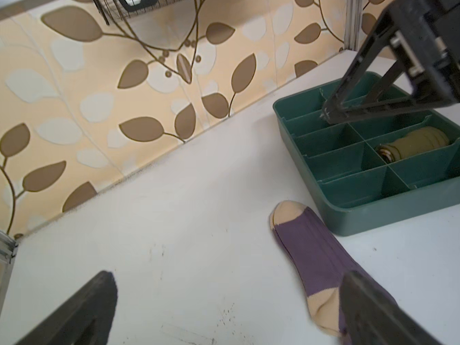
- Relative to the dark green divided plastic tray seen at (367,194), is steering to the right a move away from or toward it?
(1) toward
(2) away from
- 1
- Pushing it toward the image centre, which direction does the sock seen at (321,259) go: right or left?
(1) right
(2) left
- 2
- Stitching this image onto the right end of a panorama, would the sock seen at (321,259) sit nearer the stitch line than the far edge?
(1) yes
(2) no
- 2
